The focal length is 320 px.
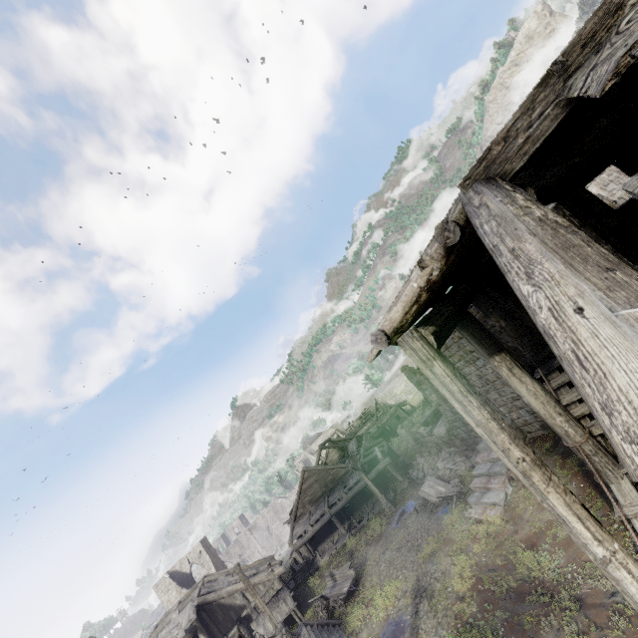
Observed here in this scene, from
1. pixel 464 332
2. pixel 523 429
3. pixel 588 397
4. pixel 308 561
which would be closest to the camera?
pixel 588 397

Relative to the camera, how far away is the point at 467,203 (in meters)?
3.62

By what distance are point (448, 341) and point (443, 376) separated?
14.9 metres

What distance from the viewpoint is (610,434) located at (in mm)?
1325

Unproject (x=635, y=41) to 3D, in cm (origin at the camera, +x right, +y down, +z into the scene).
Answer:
(235, -206, 237)

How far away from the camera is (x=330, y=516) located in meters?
27.7

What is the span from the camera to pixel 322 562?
88.6 ft

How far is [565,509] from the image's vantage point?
4.14 m

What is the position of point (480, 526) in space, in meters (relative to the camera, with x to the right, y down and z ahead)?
(7.82, 10.03, 15.40)

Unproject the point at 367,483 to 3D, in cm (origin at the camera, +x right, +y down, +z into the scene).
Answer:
(422, 1442, 2788)

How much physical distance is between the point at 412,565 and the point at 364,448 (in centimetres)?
1772

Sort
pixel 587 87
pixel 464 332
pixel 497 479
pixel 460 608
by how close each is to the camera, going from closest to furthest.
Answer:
pixel 587 87
pixel 464 332
pixel 460 608
pixel 497 479

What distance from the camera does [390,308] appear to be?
4.93 m

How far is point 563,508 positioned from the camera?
13.6 feet

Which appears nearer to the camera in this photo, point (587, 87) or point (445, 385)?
point (587, 87)

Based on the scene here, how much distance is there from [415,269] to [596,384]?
3299mm

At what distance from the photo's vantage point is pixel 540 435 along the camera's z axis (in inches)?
673

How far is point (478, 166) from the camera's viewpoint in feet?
11.6

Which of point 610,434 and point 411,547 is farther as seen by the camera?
point 411,547

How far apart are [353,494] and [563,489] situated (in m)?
27.1

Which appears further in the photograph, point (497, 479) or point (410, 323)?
point (497, 479)

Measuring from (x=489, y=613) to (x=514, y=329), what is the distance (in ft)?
35.5

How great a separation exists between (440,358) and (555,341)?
300 cm
